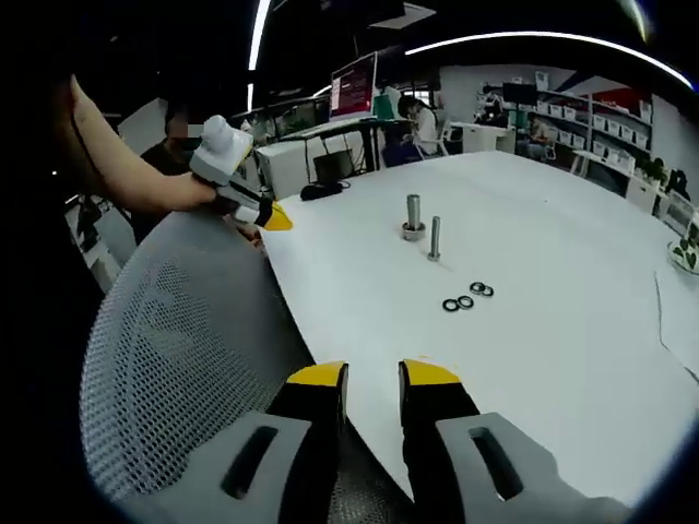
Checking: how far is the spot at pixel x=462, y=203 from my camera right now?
approximately 437 mm

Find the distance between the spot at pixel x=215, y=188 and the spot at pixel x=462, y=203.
approximately 443 mm

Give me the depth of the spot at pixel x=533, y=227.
approximately 331 mm

